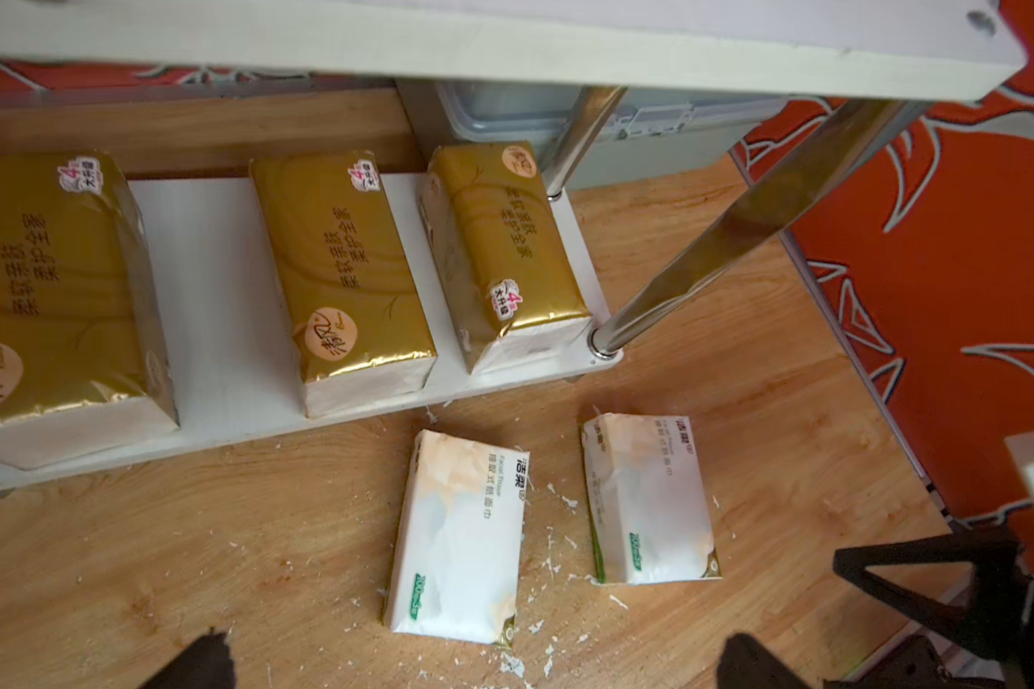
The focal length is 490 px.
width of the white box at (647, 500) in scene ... 9.6cm
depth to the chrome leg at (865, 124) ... 21.6cm
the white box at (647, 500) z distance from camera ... 40.4cm
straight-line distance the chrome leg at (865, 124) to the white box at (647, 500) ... 27.5cm
